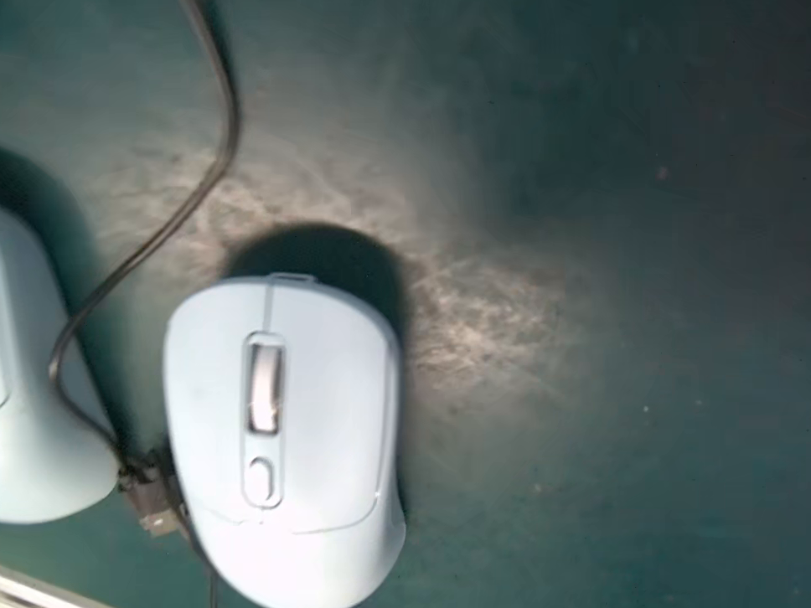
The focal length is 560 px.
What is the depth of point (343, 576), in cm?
14.9
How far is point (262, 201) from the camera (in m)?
0.13
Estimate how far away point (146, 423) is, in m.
0.18
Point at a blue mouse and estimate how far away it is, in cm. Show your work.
Position in the image: (287, 449)
Edges: (170, 448), (397, 443)
Apparent span = sqrt((397 - 170)**2 + (448 - 443)**2) = 227 px
Actual span ~ 5.7 cm
Distance = focal length * actual span / apparent span = 560 * 5.7 / 227 = 14.1 cm
